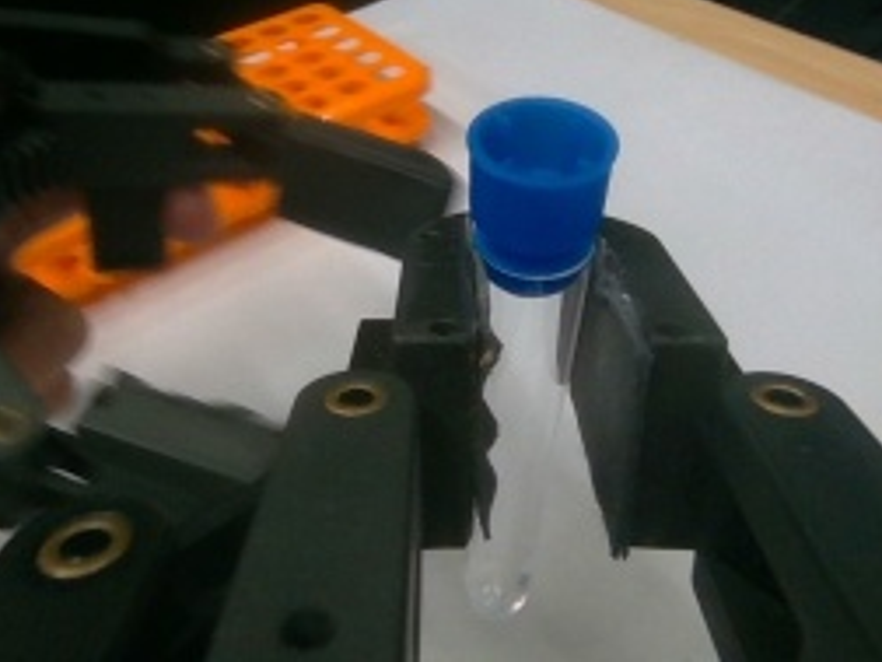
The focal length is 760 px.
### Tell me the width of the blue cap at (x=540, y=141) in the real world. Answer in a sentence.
It measures about 1.2 cm.

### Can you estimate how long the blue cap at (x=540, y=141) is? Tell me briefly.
Roughly 1.9 cm.

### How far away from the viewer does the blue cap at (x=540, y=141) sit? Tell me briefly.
About 7.3 cm from the camera.

